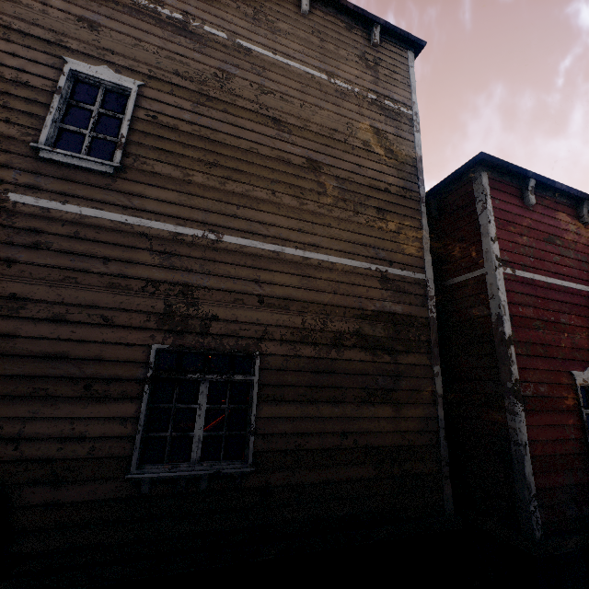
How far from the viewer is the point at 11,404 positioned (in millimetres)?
3186

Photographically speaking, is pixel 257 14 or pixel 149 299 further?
pixel 257 14

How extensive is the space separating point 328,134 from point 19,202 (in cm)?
497

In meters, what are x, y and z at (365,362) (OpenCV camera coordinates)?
(1.17, 1.11, 4.84)

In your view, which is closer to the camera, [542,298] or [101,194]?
[101,194]

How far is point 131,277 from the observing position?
3895 millimetres

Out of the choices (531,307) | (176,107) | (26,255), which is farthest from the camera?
(531,307)

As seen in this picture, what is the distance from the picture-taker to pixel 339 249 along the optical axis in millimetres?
5164

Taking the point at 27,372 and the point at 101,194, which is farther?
the point at 101,194

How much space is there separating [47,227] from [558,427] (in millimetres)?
7980

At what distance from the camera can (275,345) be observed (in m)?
4.36

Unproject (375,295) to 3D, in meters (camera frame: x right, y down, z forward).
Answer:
(1.44, 0.02, 5.21)

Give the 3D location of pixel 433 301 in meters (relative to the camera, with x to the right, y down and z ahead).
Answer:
(2.65, 0.13, 5.62)

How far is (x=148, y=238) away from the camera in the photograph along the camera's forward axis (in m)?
4.10

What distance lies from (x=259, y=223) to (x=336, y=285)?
64.7 inches

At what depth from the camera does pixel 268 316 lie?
174 inches

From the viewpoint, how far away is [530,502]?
4.14 m

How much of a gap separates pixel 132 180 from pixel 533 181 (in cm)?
731

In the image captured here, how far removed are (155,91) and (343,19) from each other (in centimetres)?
498

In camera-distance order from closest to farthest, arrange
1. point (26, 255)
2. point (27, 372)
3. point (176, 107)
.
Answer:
point (27, 372), point (26, 255), point (176, 107)

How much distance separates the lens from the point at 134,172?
4.25m

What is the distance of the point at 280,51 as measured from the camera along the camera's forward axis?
5.82m

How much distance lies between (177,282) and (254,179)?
7.11 feet
